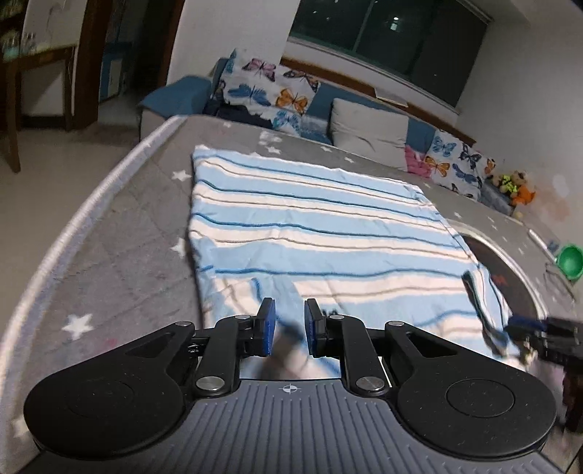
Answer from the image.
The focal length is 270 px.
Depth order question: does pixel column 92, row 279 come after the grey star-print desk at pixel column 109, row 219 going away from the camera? No
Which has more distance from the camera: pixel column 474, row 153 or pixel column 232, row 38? pixel column 474, row 153
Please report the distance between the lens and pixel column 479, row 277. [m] 0.30
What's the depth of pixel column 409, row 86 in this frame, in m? 2.20
